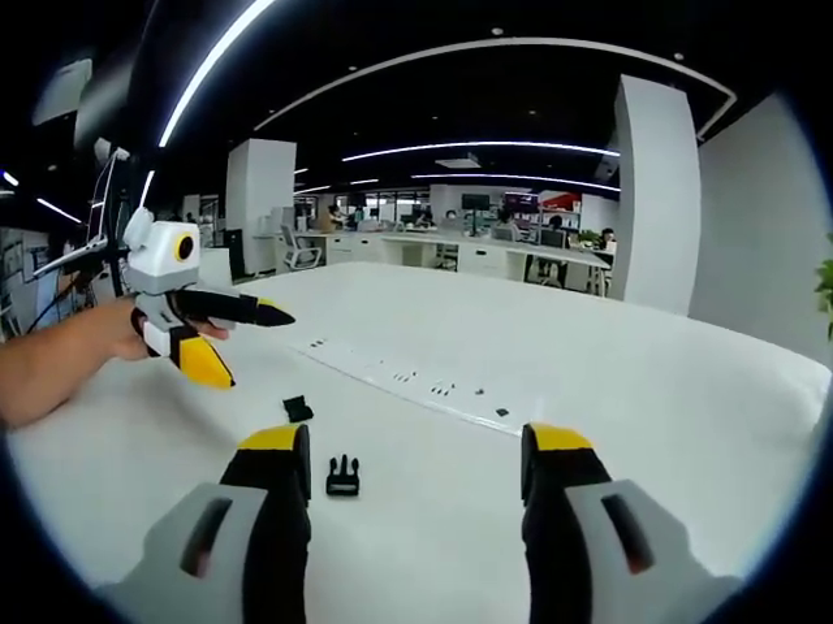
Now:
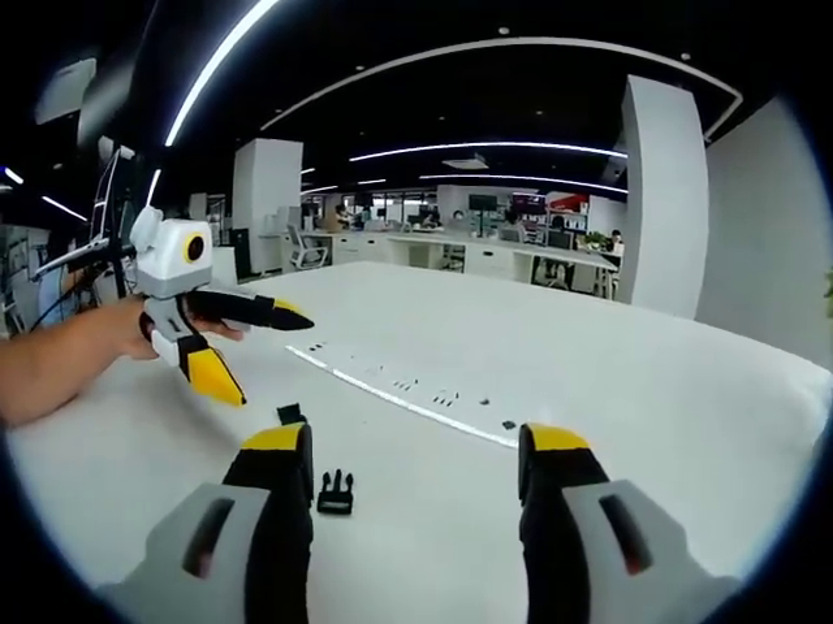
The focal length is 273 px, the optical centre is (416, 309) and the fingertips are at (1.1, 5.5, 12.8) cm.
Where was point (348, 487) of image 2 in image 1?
[354, 471]
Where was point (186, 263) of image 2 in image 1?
[177, 261]
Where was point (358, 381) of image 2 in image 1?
[359, 374]
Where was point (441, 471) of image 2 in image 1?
[442, 456]
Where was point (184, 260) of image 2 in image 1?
[174, 259]
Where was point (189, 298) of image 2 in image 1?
[177, 296]
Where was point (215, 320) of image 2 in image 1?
[202, 319]
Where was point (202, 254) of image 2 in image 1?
[191, 253]
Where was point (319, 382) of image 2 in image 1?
[321, 376]
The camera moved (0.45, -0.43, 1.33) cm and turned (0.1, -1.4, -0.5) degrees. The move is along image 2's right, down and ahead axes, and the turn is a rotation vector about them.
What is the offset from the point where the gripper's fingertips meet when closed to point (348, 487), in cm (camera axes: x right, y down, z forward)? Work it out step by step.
Match in image 1: (354, 471)
Lens distortion: too large to triangulate
Estimated depth: about 13.9 cm
Right of the camera: about -4.2 cm
Down from the camera: about 11.1 cm
Offset = (right, down, depth) - fingertips = (-4.2, 11.1, 13.9) - (1.1, 5.5, 12.8) = (-5.3, 5.6, 1.1) cm
Between the fingers? no
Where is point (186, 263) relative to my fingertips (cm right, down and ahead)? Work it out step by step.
Match in image 1: (177, 261)
Lens distortion: too large to triangulate
Estimated depth: about 17.5 cm
Right of the camera: about -20.3 cm
Down from the camera: about -4.1 cm
Offset = (right, down, depth) - fingertips = (-20.3, -4.1, 17.5) - (1.1, 5.5, 12.8) = (-21.4, -9.6, 4.7) cm
Between the fingers? no
